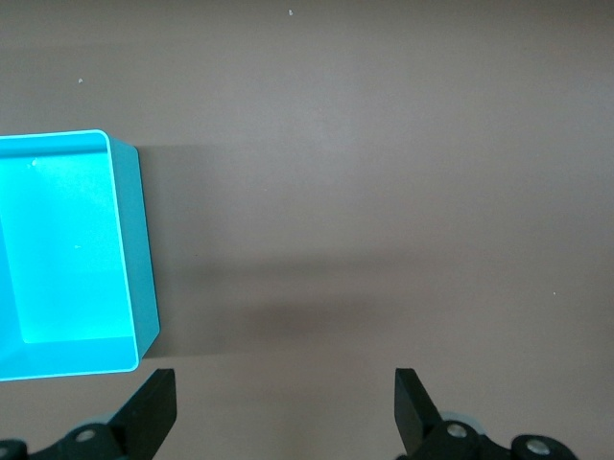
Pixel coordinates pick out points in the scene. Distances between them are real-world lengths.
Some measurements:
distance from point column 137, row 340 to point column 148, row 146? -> 27.6 centimetres.
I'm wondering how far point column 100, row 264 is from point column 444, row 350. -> 55.8 centimetres.
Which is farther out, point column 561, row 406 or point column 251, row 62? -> Point column 561, row 406.
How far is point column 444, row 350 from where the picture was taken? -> 59.8 centimetres.
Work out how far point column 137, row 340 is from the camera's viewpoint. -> 49.6 centimetres.
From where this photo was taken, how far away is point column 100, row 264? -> 56.6 centimetres.
